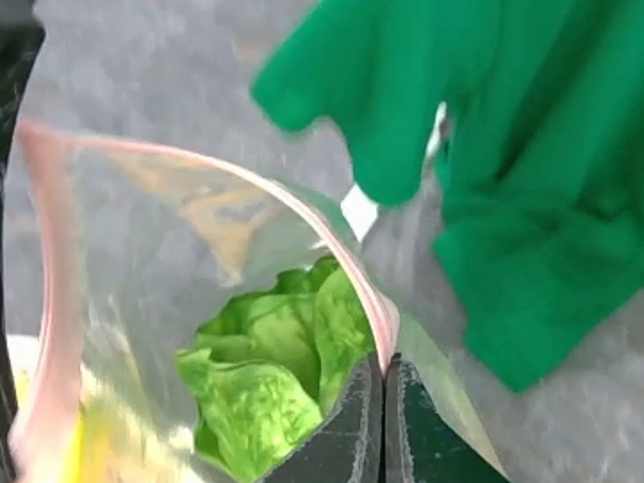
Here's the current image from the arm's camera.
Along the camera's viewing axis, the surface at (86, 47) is 73 centimetres out.
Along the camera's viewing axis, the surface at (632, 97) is 41 centimetres out.
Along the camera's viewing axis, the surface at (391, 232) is 63 centimetres out.
